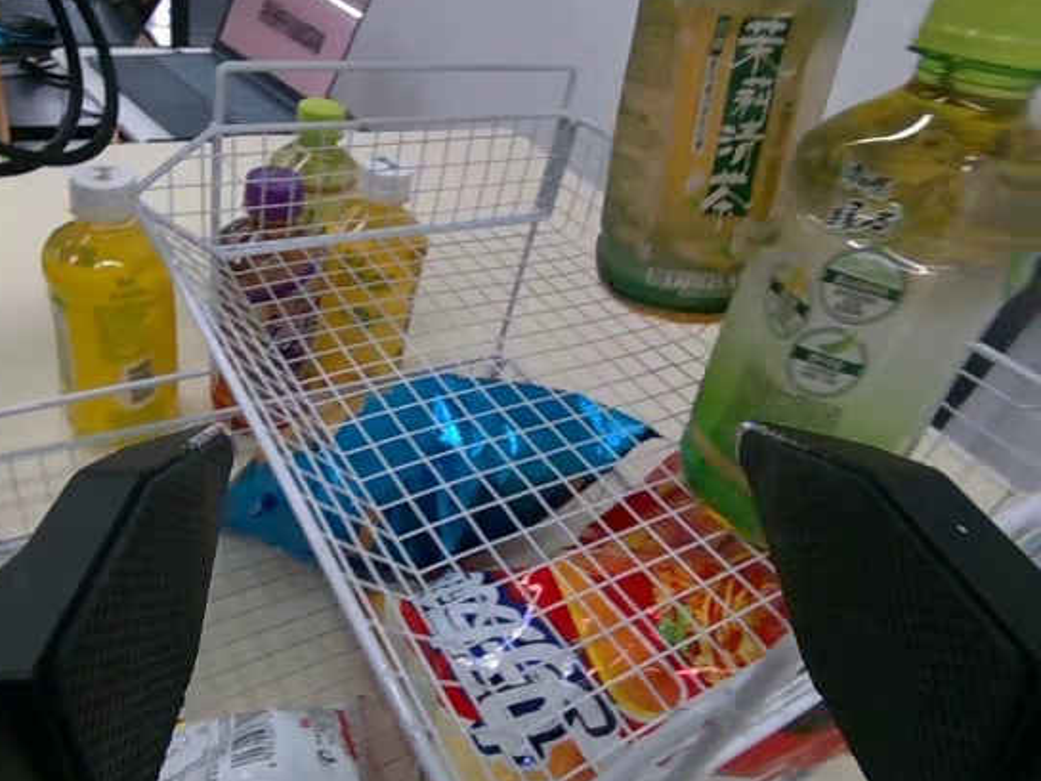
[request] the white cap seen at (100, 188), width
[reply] 1.1 in.
